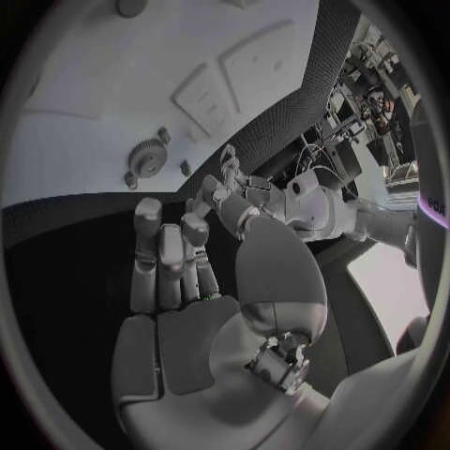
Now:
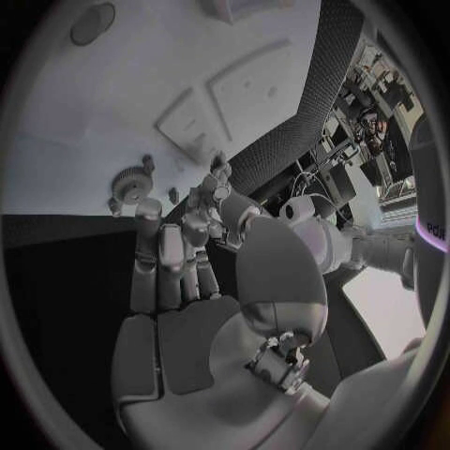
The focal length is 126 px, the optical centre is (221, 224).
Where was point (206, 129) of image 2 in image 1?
[218, 102]
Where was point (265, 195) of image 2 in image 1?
[273, 169]
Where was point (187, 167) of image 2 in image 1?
[200, 139]
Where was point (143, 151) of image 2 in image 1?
[160, 123]
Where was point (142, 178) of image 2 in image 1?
[158, 150]
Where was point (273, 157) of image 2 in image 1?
[279, 131]
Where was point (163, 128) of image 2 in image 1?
[179, 100]
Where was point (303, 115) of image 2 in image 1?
[307, 89]
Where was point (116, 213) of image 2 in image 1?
[133, 186]
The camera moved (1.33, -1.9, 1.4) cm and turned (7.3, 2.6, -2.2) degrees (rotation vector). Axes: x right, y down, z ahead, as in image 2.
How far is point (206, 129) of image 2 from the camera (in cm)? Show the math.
In image 1: (218, 102)
Lens distortion: too large to triangulate
Depth ≈ 15.1 cm
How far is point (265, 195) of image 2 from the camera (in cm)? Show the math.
In image 1: (273, 169)
Lens distortion: too large to triangulate
Depth ≈ 136.2 cm
